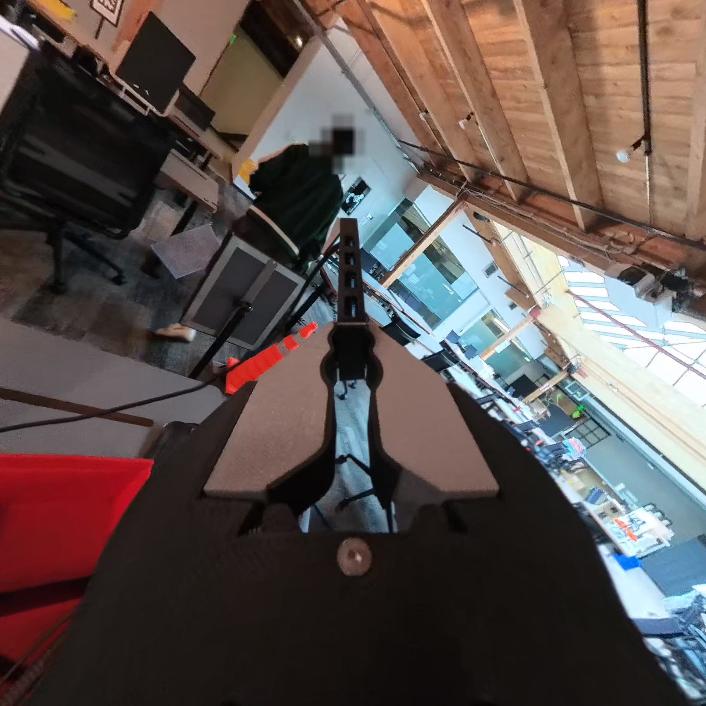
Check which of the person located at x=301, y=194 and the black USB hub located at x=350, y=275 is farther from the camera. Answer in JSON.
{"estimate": "person"}
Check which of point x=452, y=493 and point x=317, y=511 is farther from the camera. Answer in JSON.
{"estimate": "point x=317, y=511"}
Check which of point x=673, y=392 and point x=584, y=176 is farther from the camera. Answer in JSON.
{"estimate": "point x=673, y=392"}
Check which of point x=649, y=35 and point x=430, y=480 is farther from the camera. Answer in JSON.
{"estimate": "point x=649, y=35"}
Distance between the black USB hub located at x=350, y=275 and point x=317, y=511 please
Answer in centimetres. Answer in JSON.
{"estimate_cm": 195}
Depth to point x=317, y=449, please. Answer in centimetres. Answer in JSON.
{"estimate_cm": 7}
